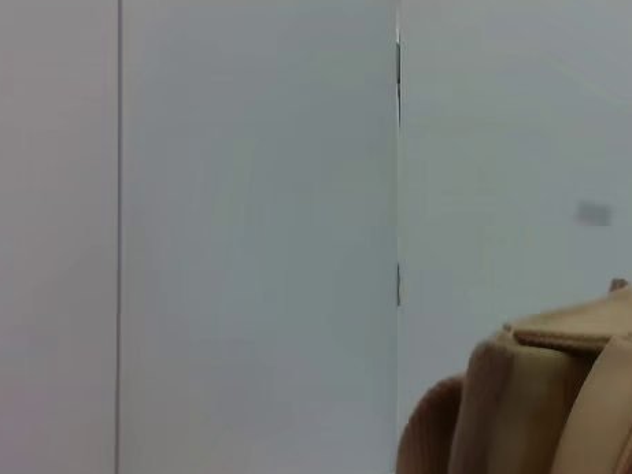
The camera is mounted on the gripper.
nearest to cam (pixel [170, 439]|pixel [624, 182]) ... Pixel [170, 439].
viewer distance to pixel [501, 255] ... 82 cm.
greater camera distance (pixel [610, 439], pixel [390, 463]) ... Pixel [390, 463].
pixel [403, 170] depth estimate ... 87 cm.
pixel [390, 463] / pixel [501, 255] distance ... 25 cm.
line length pixel [553, 252] to pixel [403, 170] ... 17 cm.
est. distance pixel [170, 439] to pixel [610, 439] ... 41 cm.
